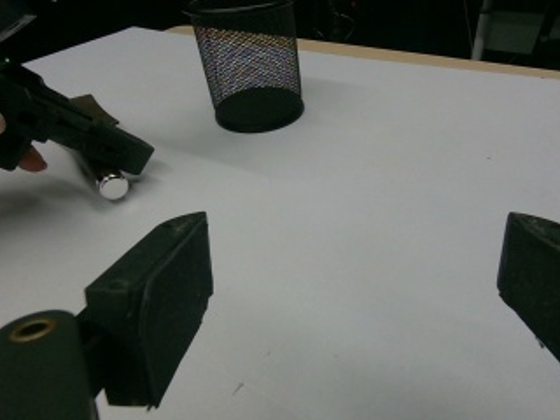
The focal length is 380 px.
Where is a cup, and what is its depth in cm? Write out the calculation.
Position in the image: (251, 60)
Opposite edges: (203, 68), (297, 60)
Size in the image = sqrt((297 - 203)^2 + (68 - 60)^2) = 94 px
Actual size: about 7.6 cm
Depth = focal length * actual size / size in the image = 380 * 7.6 / 94 = 30.7 cm
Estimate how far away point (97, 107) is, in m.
0.360
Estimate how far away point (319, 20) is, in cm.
175.4
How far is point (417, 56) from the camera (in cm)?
49.8
